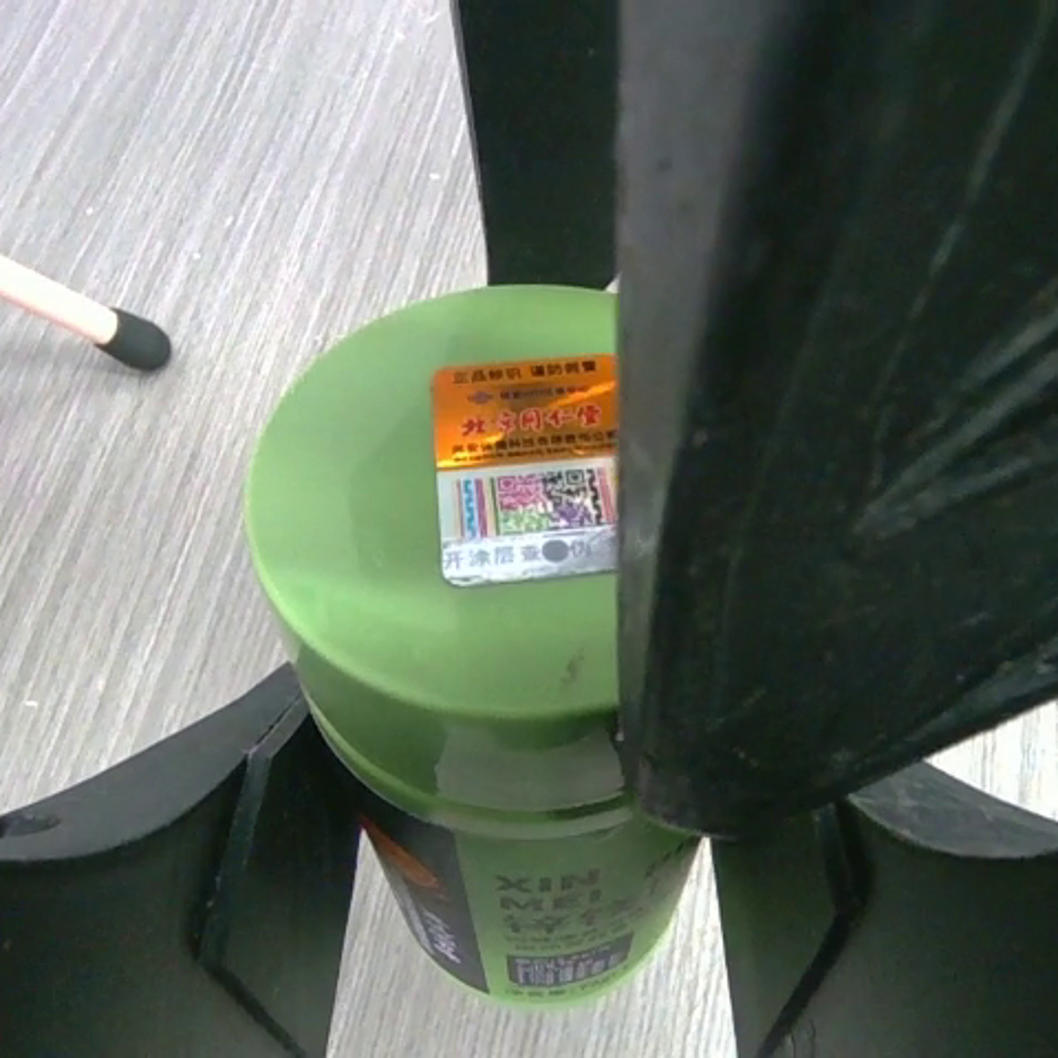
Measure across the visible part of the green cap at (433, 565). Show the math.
Actual size ≈ 5.1 cm
Endpoints: (428, 300), (439, 815)
Apparent size = sqrt((439 - 428)^2 + (815 - 300)^2) = 515 px
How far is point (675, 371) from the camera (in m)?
0.04
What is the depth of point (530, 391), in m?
0.09
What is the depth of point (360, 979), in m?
0.30
